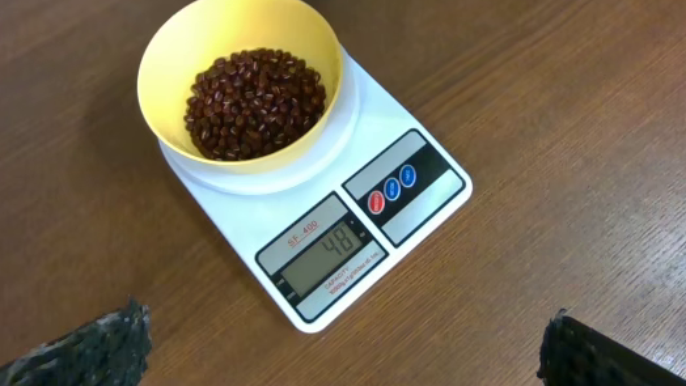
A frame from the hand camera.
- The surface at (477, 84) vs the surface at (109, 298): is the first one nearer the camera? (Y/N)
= N
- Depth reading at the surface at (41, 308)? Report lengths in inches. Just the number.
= 11.3
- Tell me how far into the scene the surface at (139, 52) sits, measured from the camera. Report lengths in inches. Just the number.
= 14.1
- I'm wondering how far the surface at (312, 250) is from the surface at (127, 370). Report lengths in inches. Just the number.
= 7.4
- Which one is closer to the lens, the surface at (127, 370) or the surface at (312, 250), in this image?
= surface at (127, 370)
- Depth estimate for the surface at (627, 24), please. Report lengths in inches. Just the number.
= 13.9
